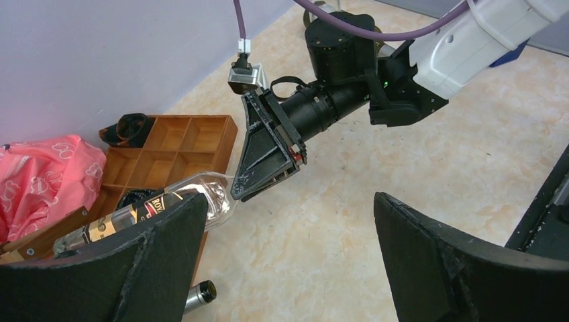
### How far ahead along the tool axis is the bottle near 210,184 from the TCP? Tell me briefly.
The bottle near 210,184: 4.4 inches.

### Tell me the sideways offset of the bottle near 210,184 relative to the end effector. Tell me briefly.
Best guess: 3.6 inches left.

